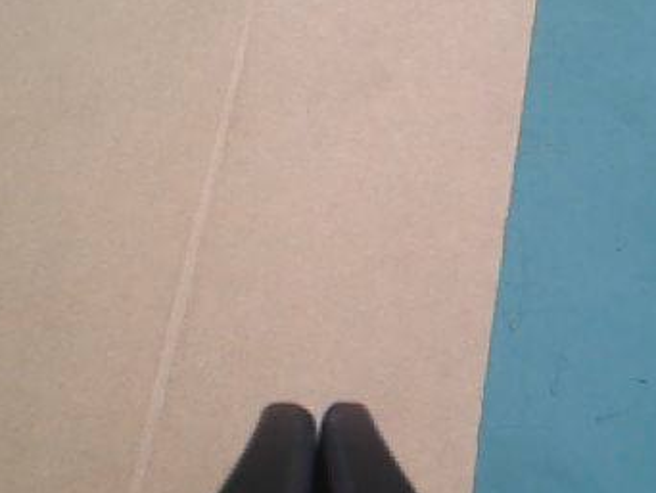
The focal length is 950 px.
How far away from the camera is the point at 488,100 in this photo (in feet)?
1.088

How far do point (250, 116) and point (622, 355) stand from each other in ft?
0.479

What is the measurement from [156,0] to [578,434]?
0.675ft

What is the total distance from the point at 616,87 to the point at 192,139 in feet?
0.490

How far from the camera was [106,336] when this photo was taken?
0.300m

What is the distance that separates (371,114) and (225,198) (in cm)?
5.9

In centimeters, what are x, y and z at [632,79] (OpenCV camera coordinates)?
(10.7, -5.9, 33.6)

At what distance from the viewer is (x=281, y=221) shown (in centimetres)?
31.5

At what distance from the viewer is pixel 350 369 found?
0.301m

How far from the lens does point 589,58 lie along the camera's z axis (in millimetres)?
338

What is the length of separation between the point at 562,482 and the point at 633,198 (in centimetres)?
9.8

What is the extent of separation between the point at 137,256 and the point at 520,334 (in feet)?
0.416

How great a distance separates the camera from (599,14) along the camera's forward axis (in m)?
0.344

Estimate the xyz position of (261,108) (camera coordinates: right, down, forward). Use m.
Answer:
(-0.023, -0.048, 0.327)

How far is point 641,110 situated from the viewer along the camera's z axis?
33.3 cm

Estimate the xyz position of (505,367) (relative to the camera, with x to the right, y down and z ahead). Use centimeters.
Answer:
(5.6, 3.8, 30.4)

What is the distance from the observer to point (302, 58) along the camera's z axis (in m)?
0.334

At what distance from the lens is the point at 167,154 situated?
32.0 cm
